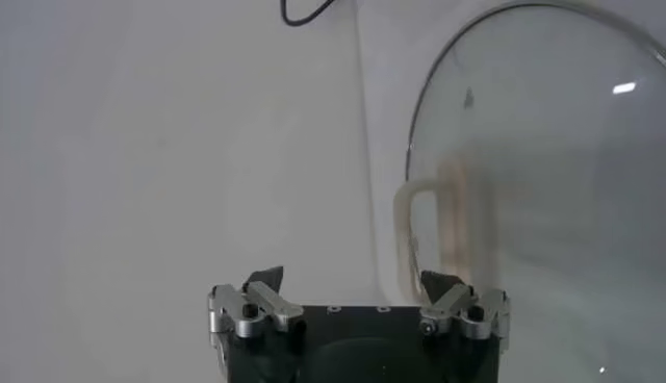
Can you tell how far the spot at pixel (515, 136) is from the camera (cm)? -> About 20.3 centimeters
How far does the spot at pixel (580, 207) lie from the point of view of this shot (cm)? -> About 16.4 centimeters
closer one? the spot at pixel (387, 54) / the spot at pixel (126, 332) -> The spot at pixel (387, 54)
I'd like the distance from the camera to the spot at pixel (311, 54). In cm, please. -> About 49.7 centimeters
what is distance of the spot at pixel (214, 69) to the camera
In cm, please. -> About 47.6 centimeters
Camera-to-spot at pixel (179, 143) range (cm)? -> About 47.8 centimeters
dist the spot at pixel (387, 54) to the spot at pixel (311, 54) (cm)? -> About 14.7 centimeters
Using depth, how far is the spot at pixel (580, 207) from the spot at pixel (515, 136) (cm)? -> About 5.7 centimeters
